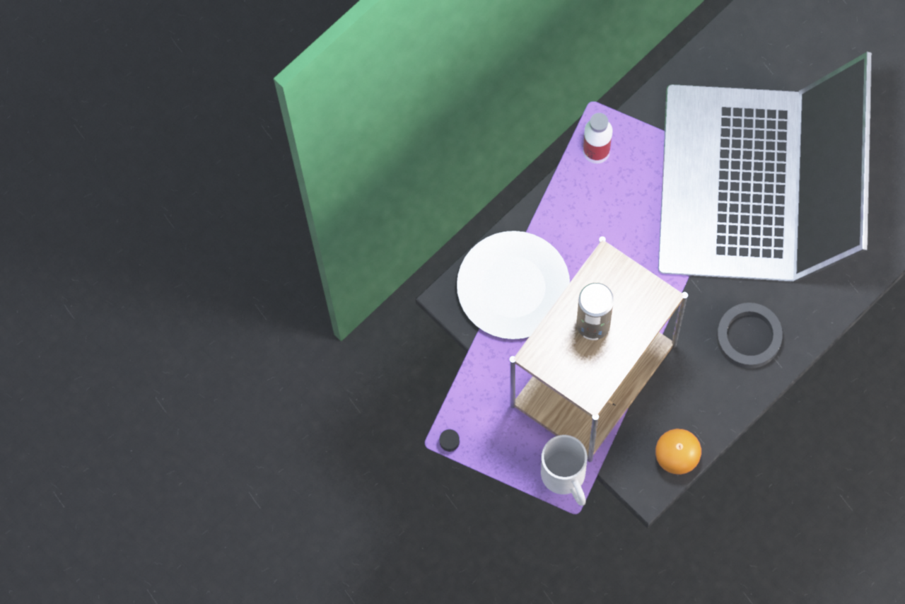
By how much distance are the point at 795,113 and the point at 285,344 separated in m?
1.263

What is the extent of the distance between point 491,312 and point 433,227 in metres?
0.782

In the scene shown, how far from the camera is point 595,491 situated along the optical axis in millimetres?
4972

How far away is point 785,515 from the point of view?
16.240ft

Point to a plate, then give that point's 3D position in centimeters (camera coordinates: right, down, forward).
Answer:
(511, 283), at (9.8, -3.1, 422.8)

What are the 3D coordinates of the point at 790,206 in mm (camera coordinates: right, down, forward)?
(562, -158, 4248)

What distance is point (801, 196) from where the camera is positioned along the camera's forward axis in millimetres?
4235

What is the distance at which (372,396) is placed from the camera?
16.529ft

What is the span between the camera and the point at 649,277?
393.7 cm

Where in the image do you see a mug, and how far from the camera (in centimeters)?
(564, 466), 413.5 centimeters

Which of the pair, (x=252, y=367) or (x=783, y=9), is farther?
(x=252, y=367)

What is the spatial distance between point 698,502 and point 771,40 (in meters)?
1.037

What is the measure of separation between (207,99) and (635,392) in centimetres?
145.5

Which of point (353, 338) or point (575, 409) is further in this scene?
point (353, 338)

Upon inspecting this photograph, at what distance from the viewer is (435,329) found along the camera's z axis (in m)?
5.076

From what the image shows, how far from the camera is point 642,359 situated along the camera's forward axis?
417.1 cm

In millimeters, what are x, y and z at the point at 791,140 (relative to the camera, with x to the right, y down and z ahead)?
(569, -271, 4282)

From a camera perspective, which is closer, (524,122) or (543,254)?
(543,254)

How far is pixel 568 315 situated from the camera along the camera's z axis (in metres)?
3.922
